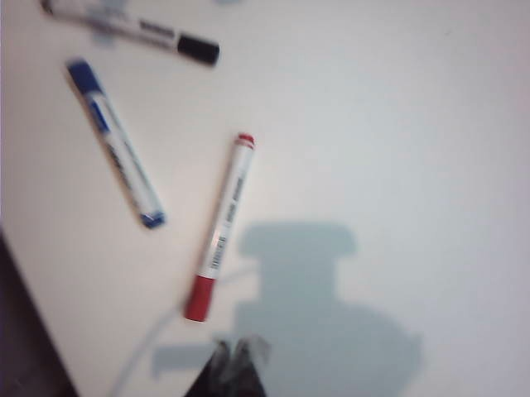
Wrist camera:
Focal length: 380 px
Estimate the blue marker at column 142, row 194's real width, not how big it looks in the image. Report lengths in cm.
Around 1.6cm, I'd say.
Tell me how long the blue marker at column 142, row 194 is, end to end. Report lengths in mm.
I'd say 145mm.
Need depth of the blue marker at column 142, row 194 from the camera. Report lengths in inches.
I'd say 11.1in.
